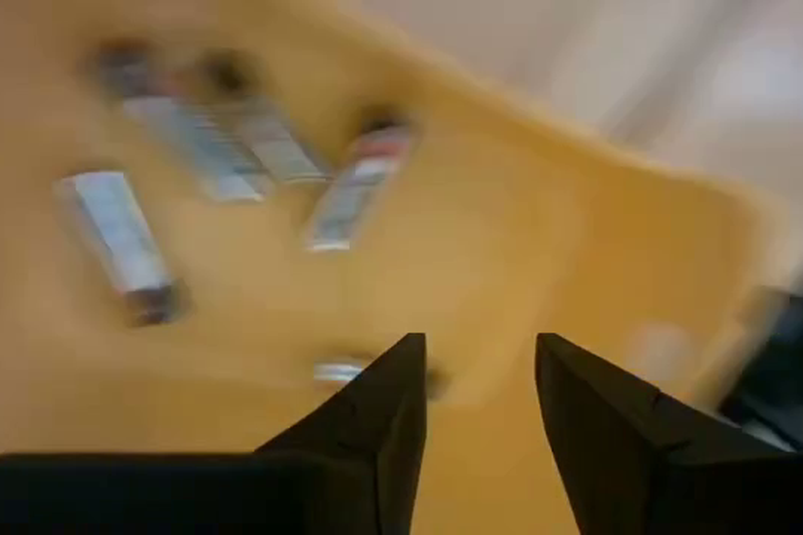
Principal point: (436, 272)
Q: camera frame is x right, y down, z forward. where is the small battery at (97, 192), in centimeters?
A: [-10.0, -2.4, 14.1]
